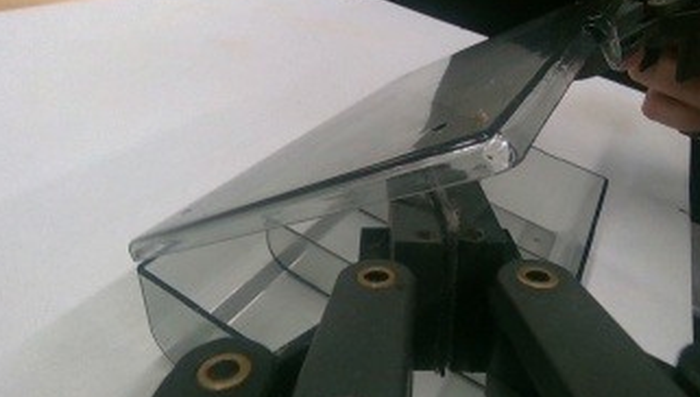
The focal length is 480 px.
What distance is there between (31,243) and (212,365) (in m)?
0.189

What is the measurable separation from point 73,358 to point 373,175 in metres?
0.143

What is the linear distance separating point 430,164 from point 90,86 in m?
0.299

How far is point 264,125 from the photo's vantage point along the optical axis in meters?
0.313

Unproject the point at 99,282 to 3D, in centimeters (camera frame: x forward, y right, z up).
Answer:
(19.8, -10.1, -3.4)

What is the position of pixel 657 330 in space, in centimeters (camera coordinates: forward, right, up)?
(22.2, 15.1, -6.5)

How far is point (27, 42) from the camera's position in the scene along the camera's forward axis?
340mm

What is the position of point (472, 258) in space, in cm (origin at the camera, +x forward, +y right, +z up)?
(8.0, 2.1, -1.0)

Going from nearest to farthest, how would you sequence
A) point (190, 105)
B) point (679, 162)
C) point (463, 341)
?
point (463, 341) → point (190, 105) → point (679, 162)

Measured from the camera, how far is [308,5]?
0.496m

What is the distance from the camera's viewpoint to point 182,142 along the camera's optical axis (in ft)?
0.931

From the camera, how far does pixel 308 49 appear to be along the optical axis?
41.5 centimetres

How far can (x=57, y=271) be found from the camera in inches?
7.86

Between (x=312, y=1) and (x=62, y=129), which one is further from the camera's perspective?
(x=312, y=1)

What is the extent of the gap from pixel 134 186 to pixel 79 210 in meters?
0.028

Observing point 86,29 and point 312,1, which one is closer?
point 86,29

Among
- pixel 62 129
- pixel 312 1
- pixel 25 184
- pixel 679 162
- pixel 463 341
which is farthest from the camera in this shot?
pixel 312 1

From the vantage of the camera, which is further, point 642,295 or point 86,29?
point 86,29

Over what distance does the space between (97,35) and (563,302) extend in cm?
39.6

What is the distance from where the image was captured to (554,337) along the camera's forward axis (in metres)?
0.060

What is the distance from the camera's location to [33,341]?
17.5cm

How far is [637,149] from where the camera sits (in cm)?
36.5

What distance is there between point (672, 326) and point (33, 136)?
1.142ft
